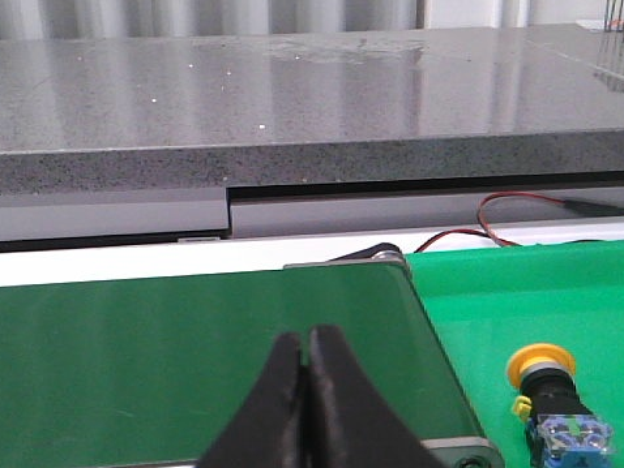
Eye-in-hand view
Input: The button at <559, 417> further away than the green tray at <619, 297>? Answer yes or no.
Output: no
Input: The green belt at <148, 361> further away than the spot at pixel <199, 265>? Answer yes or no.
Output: no
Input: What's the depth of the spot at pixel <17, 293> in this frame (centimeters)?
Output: 38.2
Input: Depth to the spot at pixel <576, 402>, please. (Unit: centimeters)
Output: 35.6
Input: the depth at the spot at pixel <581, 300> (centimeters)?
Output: 49.8
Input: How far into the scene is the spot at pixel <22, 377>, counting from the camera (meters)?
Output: 0.316
